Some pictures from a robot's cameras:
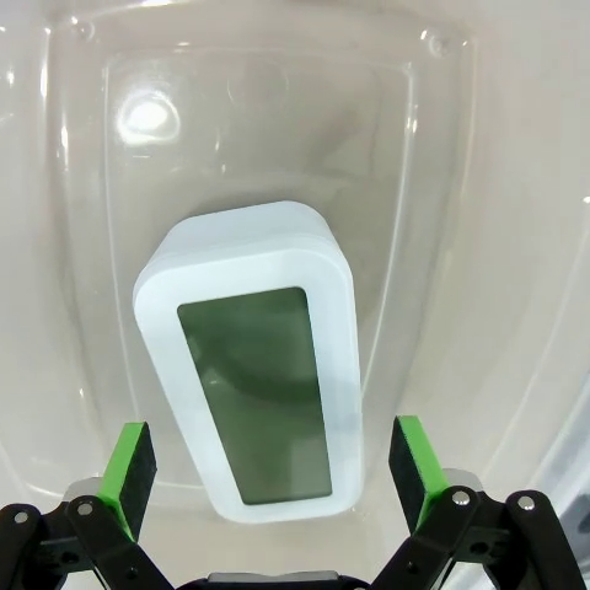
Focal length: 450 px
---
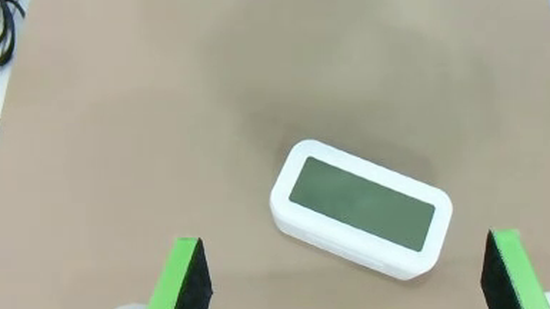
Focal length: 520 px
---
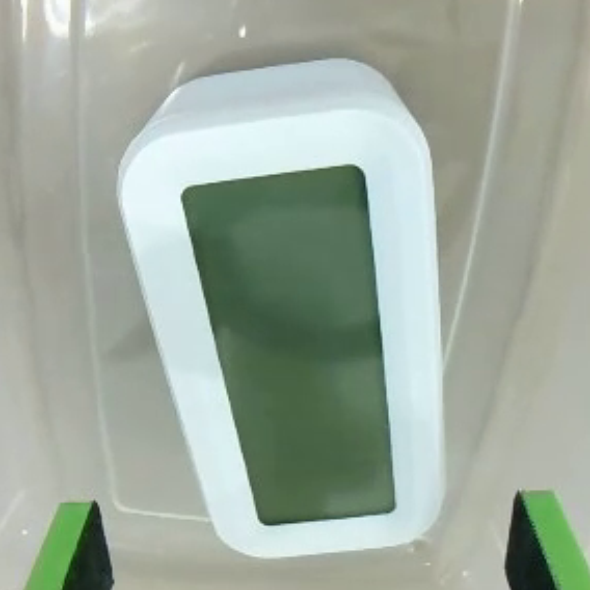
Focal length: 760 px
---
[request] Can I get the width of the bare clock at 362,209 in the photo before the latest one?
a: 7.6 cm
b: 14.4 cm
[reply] a
